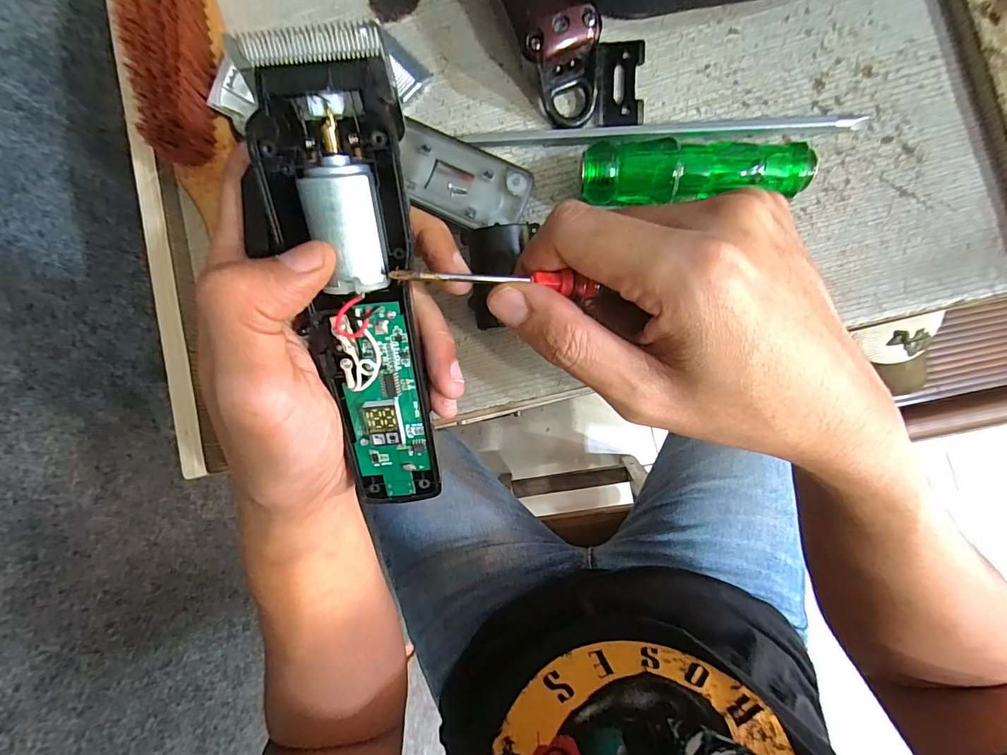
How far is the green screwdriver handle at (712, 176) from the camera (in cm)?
19.5
